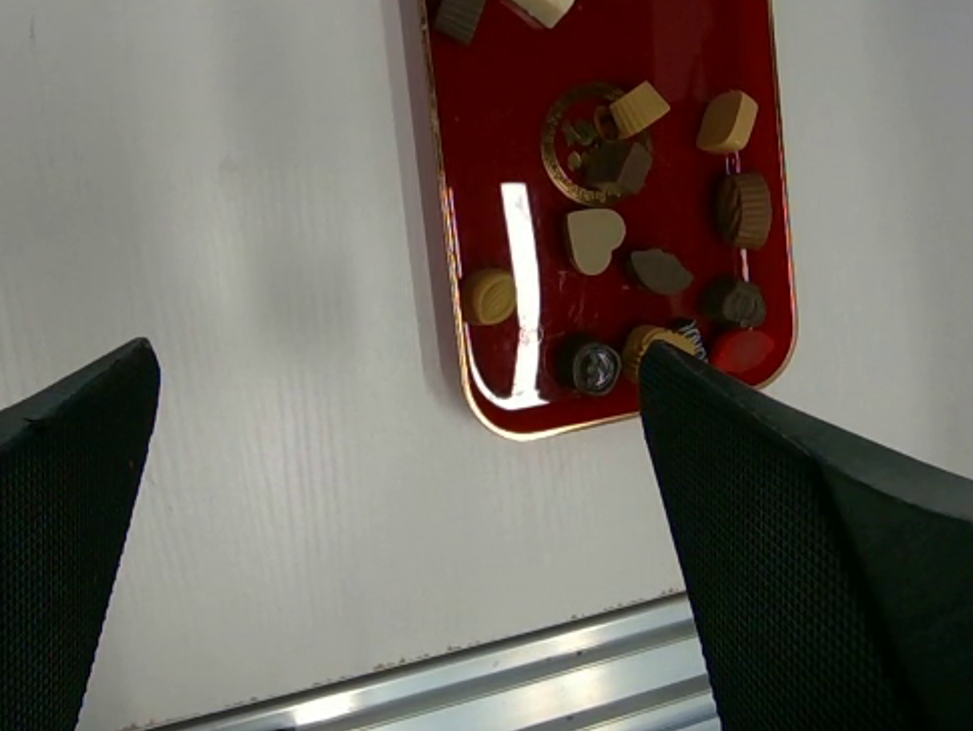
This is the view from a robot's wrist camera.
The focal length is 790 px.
Were the red tray near [691, 31] exchanged with an item placed at the very middle of the picture, in which direction, right or left, would the red tray near [691, 31] be carried? Left.
If this photo were printed as a transparency, would the red tray near [691, 31] appear on the left or right when viewed face-down? Left.
